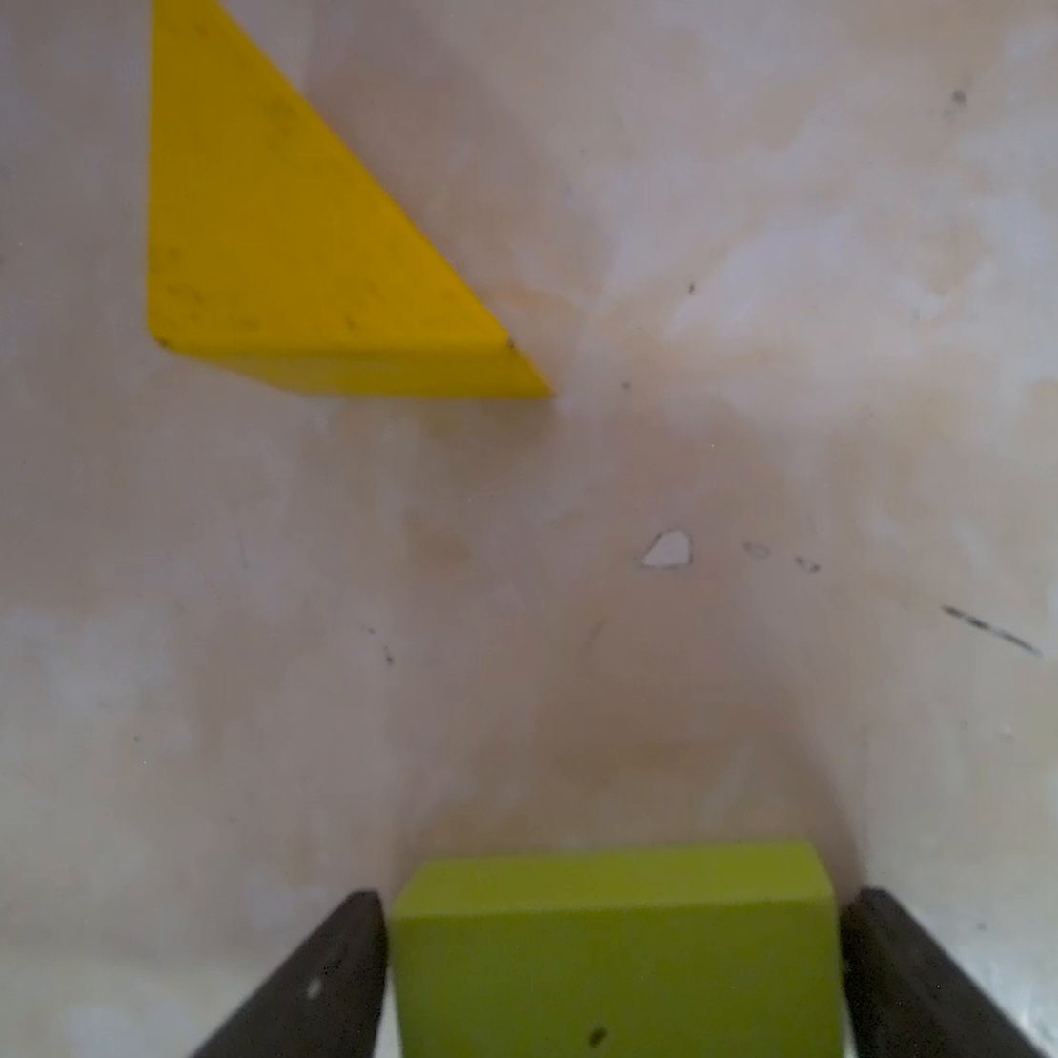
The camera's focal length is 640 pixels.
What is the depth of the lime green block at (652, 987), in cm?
8.6
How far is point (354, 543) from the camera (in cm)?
10.0
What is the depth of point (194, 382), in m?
0.101
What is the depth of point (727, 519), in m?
0.095
